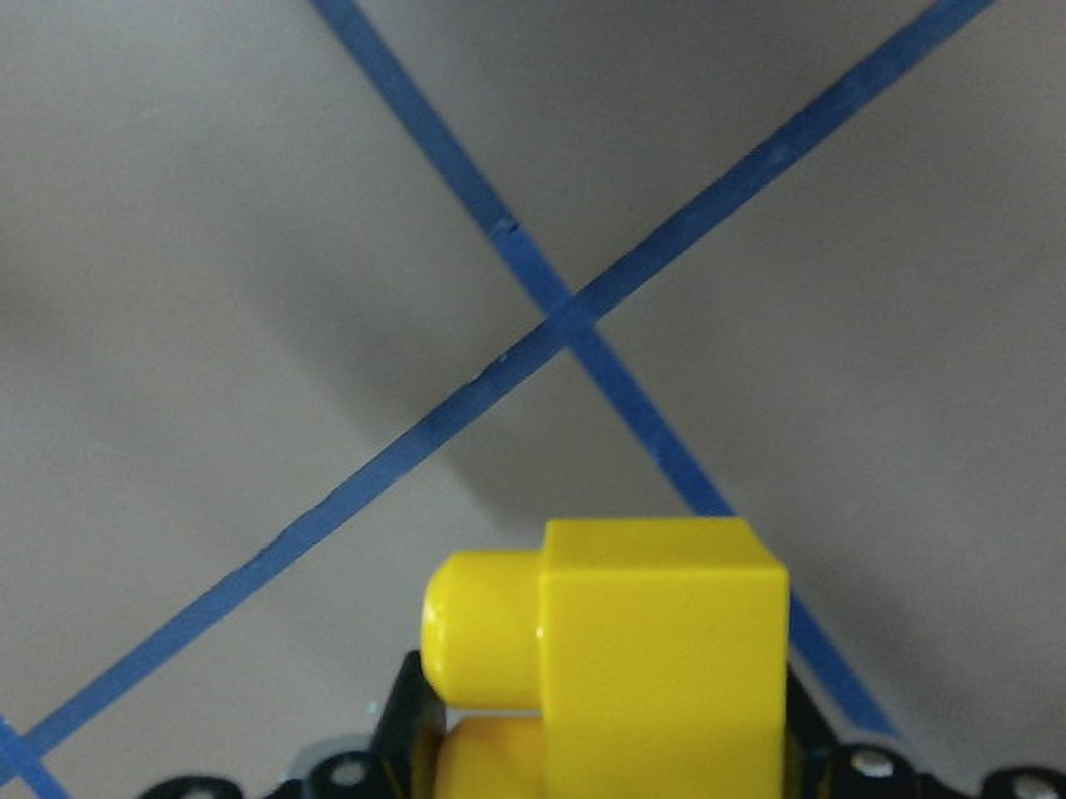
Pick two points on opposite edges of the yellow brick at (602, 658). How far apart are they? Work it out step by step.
Real size ≈ 6.3 cm
Opposite edges: (422, 658), (787, 658)
Size in the image = 787 − 422 = 365 px
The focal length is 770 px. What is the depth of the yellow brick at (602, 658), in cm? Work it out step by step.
Depth = focal length × real size / size in the image = 770 × 6.3 / 365 = 13.3 cm
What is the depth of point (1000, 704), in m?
0.236
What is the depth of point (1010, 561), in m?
0.229
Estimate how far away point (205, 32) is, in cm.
22.1
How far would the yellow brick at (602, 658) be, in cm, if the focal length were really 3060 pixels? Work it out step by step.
Depth = focal length × real size / size in the image = 3060 × 6.3 / 365 = 52.8 cm
